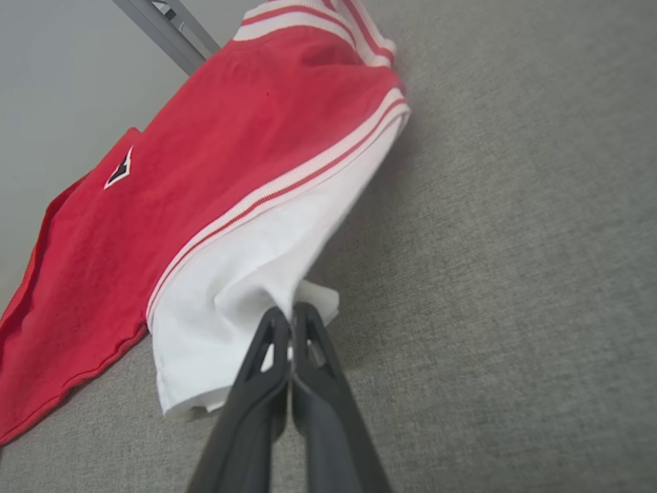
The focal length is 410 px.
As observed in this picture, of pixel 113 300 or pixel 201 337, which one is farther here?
pixel 113 300

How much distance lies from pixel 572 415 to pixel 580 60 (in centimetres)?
12.3

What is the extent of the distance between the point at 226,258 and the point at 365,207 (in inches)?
2.33

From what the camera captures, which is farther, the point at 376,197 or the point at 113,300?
the point at 113,300

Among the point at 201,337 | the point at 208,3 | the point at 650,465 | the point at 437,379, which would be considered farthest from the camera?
the point at 208,3

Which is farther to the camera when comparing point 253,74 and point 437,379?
point 253,74

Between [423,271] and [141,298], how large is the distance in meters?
0.153

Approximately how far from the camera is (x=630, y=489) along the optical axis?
88mm

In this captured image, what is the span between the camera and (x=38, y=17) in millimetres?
559

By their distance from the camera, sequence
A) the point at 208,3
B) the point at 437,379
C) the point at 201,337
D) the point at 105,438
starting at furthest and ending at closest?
1. the point at 208,3
2. the point at 105,438
3. the point at 201,337
4. the point at 437,379

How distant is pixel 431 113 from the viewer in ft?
0.586

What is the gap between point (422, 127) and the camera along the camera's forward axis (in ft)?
0.581

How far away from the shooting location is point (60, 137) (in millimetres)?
719

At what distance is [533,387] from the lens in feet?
0.349

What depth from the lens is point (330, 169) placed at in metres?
0.155

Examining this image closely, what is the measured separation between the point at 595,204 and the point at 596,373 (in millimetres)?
48

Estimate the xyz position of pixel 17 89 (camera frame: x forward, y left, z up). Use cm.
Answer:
(64.0, 53.3, 27.2)

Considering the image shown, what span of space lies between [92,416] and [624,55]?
0.277m

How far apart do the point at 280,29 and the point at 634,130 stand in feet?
0.467

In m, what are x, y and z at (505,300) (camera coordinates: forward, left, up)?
(0.121, -0.050, -0.015)

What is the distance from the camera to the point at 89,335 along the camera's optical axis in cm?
22.6

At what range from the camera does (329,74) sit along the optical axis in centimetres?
17.2

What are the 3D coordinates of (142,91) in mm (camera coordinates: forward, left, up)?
(666, 317, 265)
